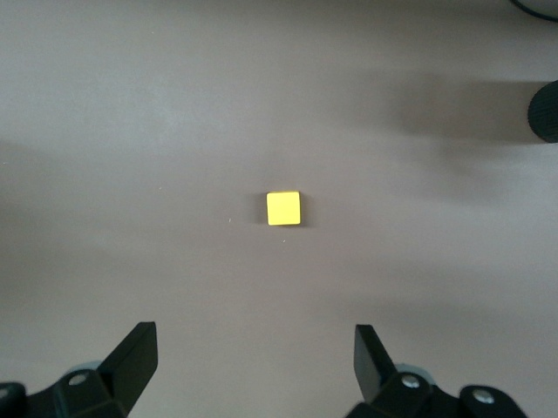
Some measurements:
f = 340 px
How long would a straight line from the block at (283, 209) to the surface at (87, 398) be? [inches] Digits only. 17.0
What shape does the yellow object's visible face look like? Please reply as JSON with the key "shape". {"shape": "square"}
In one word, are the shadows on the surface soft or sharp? Soft
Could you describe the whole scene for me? A small yellow block sits on a plain grey surface, with soft shadows on either side of it. Two black gripper fingers reach in from the bottom corners, and a dark rounded object is partly visible at the right edge.
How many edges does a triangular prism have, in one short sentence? A triangular prism has nine edges.
